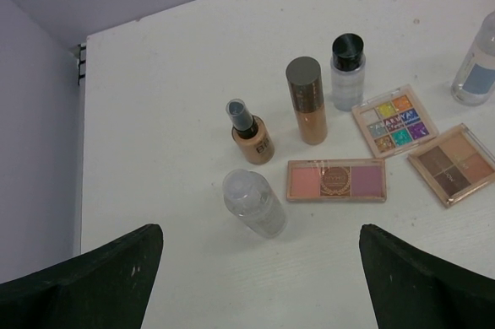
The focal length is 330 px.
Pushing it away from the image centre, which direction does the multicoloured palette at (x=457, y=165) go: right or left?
Right.

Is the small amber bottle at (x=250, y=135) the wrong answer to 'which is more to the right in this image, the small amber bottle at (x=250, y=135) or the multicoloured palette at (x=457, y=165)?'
Yes.

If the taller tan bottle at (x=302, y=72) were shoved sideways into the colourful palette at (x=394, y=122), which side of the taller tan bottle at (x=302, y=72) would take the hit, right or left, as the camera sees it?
Right.

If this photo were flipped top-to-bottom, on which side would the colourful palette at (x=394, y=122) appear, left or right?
Right.

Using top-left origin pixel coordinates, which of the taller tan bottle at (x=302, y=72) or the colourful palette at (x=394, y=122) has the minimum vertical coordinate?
The taller tan bottle.

